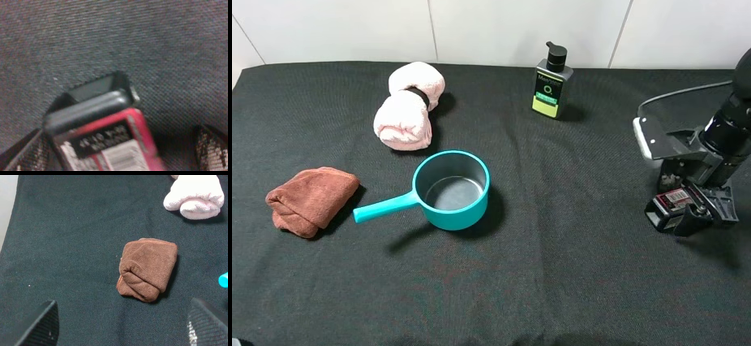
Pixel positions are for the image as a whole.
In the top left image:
in the cam frame, jaws up or down toward the box at pixel column 106, row 124

Up

What's the camera depth reading for the box at pixel column 106, row 124 in cm? Round it. Write numbers in words.

Eight centimetres

